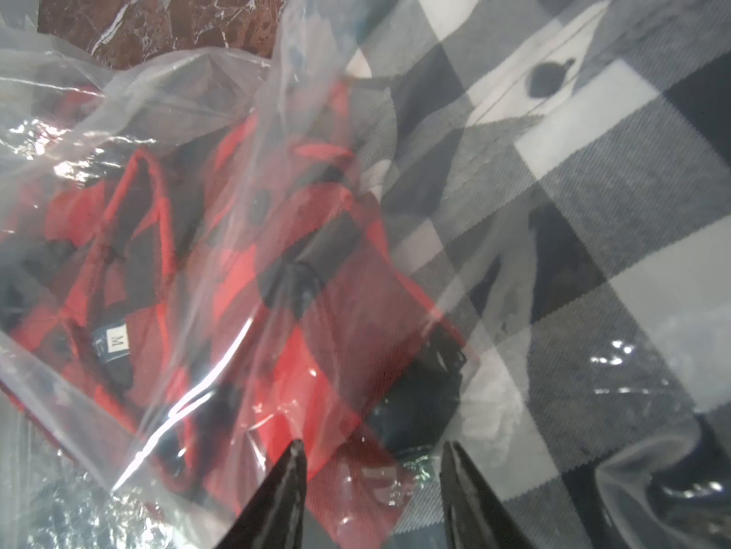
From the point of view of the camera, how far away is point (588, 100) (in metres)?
0.093

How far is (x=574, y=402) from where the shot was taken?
0.097 meters

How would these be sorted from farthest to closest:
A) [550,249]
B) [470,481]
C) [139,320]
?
[139,320], [550,249], [470,481]

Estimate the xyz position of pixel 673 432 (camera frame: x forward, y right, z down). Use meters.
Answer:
(0.084, 0.087, 0.042)

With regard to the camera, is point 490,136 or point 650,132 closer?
point 650,132

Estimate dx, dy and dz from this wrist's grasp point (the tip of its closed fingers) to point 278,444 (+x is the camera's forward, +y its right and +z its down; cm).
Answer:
(1.9, -3.5, 0.7)

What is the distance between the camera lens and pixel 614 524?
0.292 feet

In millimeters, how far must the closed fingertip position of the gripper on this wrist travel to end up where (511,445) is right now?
48

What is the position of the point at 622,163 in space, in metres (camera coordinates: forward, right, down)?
(0.088, 0.075, -0.030)

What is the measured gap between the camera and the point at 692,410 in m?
0.082

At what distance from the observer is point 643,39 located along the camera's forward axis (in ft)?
0.283

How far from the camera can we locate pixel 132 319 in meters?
0.168

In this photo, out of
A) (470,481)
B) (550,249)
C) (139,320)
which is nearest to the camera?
(470,481)

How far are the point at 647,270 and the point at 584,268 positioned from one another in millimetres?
15

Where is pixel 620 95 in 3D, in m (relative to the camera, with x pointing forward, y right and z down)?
(0.088, 0.075, -0.049)

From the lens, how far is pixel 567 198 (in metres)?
0.095

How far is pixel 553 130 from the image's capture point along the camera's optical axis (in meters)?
0.098

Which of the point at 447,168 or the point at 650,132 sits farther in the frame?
the point at 447,168

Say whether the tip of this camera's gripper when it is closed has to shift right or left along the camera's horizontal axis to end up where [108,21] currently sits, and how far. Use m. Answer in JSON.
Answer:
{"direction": "left", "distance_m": 0.327}

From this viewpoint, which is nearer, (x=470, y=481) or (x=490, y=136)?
(x=470, y=481)

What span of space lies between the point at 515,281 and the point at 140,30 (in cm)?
48.1

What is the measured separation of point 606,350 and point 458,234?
57mm

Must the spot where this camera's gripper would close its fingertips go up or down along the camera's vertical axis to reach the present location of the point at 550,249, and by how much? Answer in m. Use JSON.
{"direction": "up", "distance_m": 0.059}

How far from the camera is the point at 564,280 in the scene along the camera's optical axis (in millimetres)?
97

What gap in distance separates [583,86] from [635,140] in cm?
2.2

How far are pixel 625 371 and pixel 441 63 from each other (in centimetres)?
12.3
